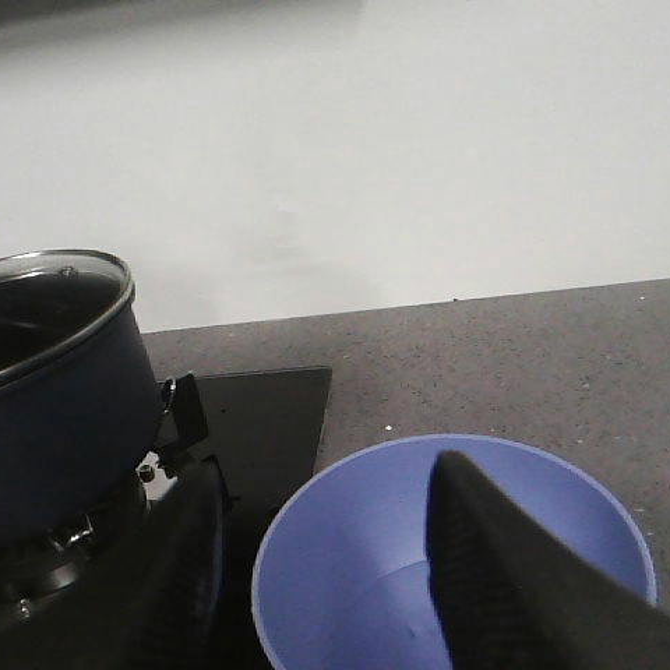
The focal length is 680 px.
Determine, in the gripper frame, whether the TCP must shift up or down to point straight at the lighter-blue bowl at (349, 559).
Down

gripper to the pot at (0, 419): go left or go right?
Left

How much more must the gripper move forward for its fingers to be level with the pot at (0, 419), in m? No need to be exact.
0.17 m

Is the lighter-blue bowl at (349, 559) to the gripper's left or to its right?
Right

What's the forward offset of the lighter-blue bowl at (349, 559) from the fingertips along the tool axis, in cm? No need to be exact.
17 cm

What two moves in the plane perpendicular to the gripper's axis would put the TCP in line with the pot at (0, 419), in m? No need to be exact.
Left by 0.14 m / down by 0.07 m

